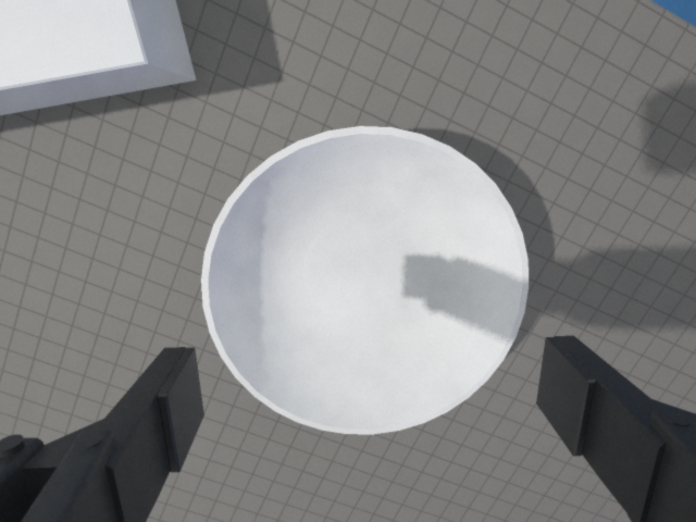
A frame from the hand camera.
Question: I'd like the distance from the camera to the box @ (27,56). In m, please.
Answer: About 0.156 metres.

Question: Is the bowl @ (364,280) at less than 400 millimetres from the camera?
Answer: Yes.

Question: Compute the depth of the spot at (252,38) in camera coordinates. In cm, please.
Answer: About 21.0 centimetres.

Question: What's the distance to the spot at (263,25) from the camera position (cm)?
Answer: About 20.8 centimetres.

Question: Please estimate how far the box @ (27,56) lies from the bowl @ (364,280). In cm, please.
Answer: About 17.0 centimetres.

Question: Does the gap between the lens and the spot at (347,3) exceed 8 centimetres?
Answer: Yes.

